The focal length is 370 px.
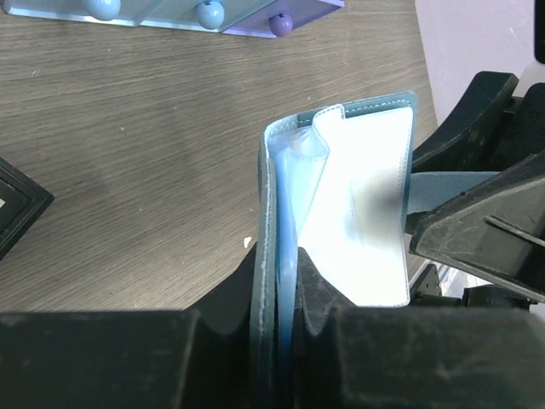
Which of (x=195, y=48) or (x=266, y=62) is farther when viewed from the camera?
(x=266, y=62)

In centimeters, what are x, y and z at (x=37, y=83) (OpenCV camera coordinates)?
(-13.0, -6.7, 20.5)

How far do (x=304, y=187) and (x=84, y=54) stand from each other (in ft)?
0.588

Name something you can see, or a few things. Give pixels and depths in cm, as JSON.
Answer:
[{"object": "card holder", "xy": [357, 195], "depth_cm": 15.3}]

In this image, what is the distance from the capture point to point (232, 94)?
30.9cm

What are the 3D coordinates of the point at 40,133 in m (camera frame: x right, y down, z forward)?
(-0.128, -0.039, 0.205)

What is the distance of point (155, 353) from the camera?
3.2cm

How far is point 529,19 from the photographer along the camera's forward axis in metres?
0.544

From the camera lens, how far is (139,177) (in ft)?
0.804

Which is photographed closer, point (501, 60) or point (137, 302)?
point (137, 302)

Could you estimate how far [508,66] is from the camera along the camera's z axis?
1.909 ft

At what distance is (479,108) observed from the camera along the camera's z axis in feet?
0.630

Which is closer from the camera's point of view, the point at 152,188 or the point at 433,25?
the point at 152,188

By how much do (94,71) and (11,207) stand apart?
3.90 inches

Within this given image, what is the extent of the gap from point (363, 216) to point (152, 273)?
0.509ft

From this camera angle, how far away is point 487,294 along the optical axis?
17.90 inches

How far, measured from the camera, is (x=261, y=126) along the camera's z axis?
33.1cm

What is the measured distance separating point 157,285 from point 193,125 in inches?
4.69
